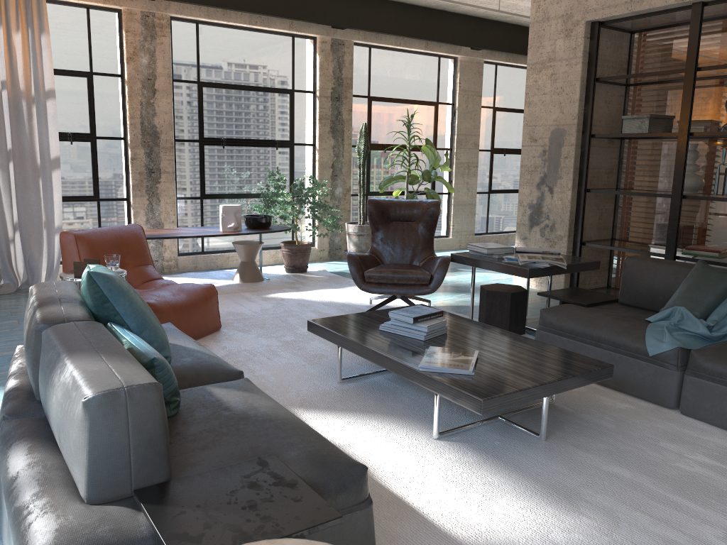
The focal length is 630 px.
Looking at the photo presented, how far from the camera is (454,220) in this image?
916cm

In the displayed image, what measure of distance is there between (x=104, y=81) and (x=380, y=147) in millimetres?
3472

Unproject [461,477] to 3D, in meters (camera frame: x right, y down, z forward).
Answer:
(0.41, 0.85, 2.60)

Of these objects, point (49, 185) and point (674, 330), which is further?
point (49, 185)

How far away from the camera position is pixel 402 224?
5.57 metres

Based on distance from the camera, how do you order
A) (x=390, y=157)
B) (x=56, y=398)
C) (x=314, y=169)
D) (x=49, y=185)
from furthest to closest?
(x=390, y=157) → (x=314, y=169) → (x=49, y=185) → (x=56, y=398)

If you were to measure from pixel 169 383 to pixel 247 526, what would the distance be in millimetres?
820

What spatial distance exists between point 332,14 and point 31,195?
384cm

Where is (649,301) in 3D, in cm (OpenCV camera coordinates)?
(183, 18, 403)

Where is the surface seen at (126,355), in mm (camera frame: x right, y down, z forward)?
(-731, 257, 1943)

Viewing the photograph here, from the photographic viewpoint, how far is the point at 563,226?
20.1 ft

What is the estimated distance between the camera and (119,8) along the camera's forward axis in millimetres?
6260

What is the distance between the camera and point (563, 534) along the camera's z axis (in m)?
2.22

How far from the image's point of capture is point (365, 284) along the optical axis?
16.1 ft

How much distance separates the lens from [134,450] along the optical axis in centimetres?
170

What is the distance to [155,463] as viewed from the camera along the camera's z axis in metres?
1.75

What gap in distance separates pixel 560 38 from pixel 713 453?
437 cm

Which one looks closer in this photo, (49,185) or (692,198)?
(692,198)

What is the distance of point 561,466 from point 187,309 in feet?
8.79

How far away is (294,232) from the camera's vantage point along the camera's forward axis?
278 inches

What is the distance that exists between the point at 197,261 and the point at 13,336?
2757mm

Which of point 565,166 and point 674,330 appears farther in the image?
point 565,166

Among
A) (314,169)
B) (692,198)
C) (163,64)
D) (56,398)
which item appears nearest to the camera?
(56,398)
